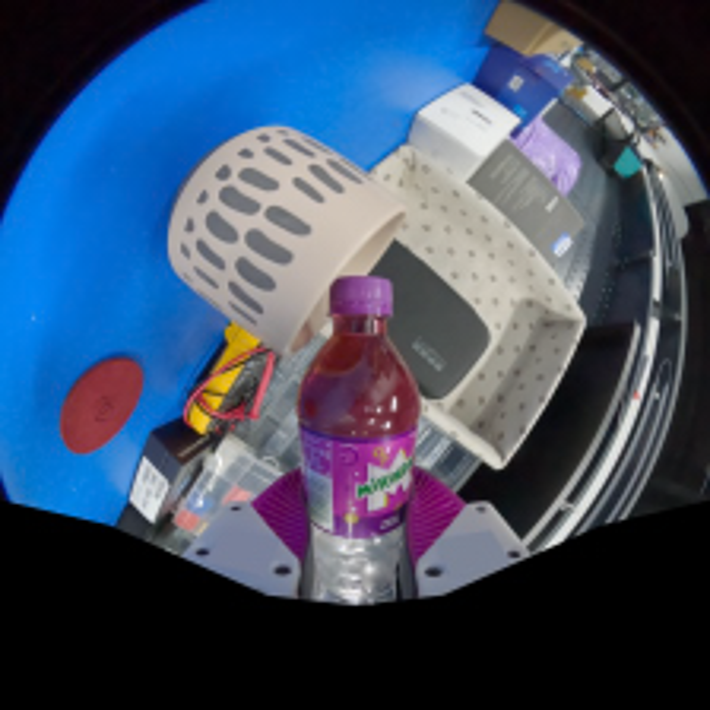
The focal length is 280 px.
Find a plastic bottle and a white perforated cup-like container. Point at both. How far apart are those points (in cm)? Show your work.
Plastic bottle: at (353, 413), depth ≈ 9.7 cm
White perforated cup-like container: at (280, 217), depth ≈ 8.2 cm
Difference in the image plane ≈ 7.1 cm
Depth difference = 9.7 - 8.2 = 1.5 cm
Total distance = √(difference in the image plane² + depth difference²) = √(7.1² + 1.5²) = 7.3 cm
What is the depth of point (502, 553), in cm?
6.3
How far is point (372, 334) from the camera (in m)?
0.109
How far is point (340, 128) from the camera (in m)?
0.154
